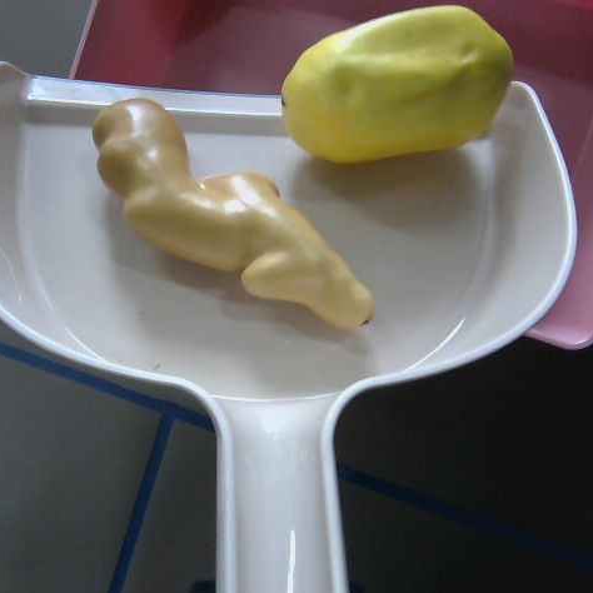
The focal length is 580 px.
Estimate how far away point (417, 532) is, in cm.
39.7
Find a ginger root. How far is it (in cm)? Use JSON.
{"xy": [224, 219], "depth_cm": 21.0}
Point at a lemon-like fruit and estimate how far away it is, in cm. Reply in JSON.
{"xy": [398, 81], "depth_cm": 20.7}
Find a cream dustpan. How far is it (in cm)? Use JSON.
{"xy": [74, 325], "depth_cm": 22.2}
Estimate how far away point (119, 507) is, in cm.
44.0
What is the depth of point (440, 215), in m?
0.240
